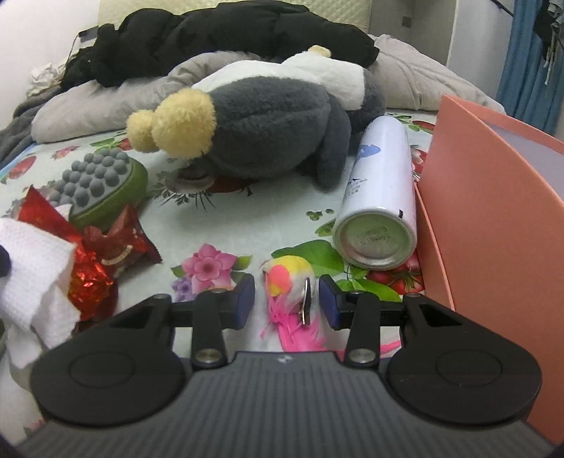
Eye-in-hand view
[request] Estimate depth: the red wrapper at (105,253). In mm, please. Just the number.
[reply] 149
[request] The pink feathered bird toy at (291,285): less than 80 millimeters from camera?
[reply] No.
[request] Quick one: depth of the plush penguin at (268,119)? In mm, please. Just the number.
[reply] 172
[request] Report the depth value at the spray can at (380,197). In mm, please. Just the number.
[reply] 166
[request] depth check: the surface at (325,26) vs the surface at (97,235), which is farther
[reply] surface at (325,26)
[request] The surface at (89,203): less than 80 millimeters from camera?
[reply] No.
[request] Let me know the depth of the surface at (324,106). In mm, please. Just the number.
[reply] 223
